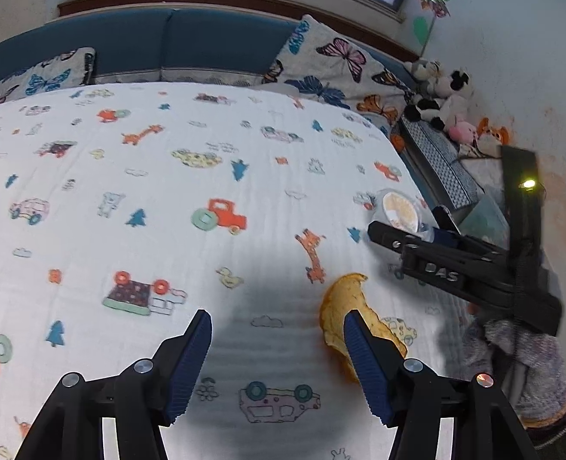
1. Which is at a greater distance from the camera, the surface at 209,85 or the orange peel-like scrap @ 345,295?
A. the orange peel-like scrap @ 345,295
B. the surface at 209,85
B.
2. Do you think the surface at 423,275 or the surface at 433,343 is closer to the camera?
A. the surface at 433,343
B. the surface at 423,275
B.
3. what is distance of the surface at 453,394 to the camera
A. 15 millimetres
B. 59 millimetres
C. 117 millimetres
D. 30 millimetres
B.
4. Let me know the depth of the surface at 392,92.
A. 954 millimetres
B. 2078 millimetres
A.
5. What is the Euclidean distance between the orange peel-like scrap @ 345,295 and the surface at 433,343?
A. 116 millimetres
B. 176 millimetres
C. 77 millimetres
A.
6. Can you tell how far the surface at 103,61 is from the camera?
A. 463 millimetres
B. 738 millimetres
B.
